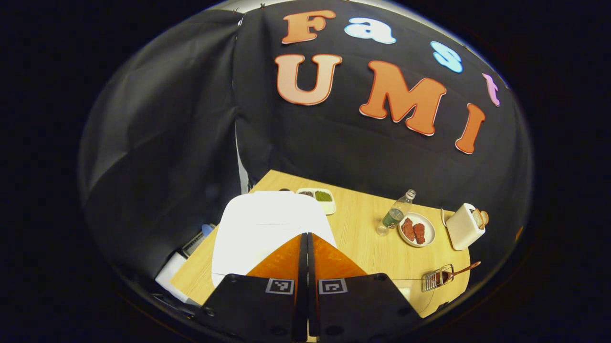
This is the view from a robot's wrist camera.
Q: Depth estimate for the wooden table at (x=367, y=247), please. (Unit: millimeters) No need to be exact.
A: 423 mm
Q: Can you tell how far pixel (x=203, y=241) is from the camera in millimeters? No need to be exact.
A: 387 mm
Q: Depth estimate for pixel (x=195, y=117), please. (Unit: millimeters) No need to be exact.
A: 580 mm
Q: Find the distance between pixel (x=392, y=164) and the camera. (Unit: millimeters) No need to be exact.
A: 655 mm
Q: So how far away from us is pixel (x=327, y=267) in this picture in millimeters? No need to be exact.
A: 86 mm
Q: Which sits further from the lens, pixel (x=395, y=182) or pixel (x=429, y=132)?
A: pixel (x=395, y=182)
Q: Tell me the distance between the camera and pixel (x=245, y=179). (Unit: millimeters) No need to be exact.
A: 1200 mm
